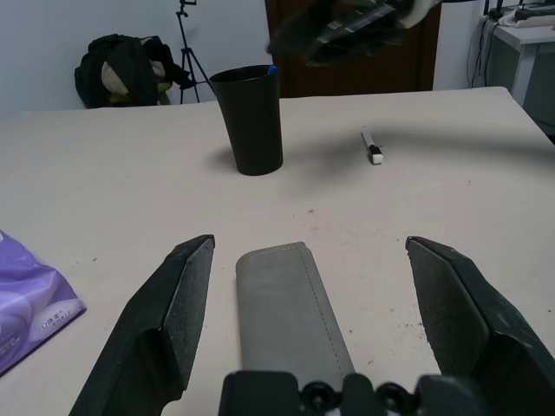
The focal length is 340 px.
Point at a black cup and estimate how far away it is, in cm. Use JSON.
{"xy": [247, 93], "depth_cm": 35.4}
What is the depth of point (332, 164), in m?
0.416
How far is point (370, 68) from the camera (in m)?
1.994
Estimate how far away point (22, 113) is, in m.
0.975
